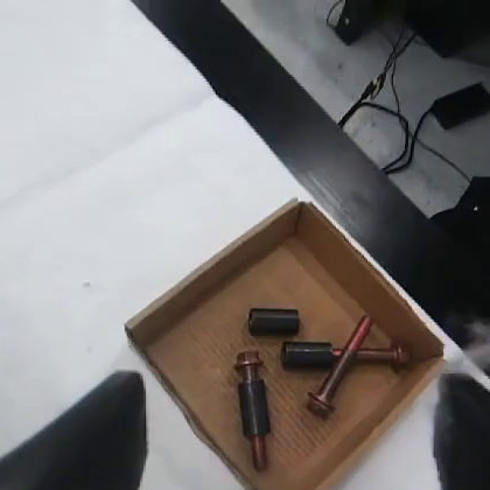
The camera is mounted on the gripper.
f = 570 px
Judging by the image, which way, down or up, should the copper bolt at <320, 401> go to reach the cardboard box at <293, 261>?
up

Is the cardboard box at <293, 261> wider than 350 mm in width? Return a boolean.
False

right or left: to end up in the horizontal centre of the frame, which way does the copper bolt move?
left

